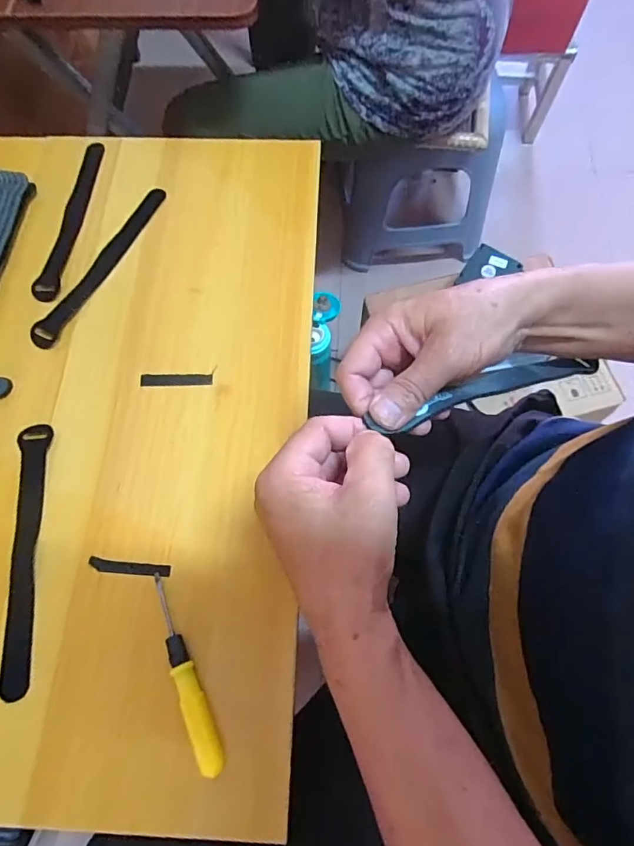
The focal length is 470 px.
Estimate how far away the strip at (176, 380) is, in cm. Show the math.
Edges: (139, 380), (212, 380)
True span ~ 6.3 cm
Apparent span = 212 - 139 = 73 px
Distance = focal length * true span / apparent span = 470 * 6.3 / 73 = 40.6 cm
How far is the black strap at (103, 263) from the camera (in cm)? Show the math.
Edges: (165, 194), (34, 345)
True span ~ 19.0 cm
Apparent span = sqrt((165 - 34)**2 + (345 - 194)**2) = 200 px
Distance = focal length * true span / apparent span = 470 * 19.0 / 200 = 44.6 cm
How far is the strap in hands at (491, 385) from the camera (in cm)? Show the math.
Edges: (370, 430), (590, 360)
True span ~ 15.4 cm
Apparent span = sqrt((590 - 370)**2 + (430 - 360)**2) = 231 px
Distance = focal length * true span / apparent span = 470 * 15.4 / 231 = 31.3 cm
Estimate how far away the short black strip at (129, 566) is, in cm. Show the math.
Edges: (88, 563), (170, 573)
True span ~ 6.2 cm
Apparent span = sqrt((170 - 88)**2 + (573 - 563)**2) = 83 px
Distance = focal length * true span / apparent span = 470 * 6.2 / 83 = 35.1 cm
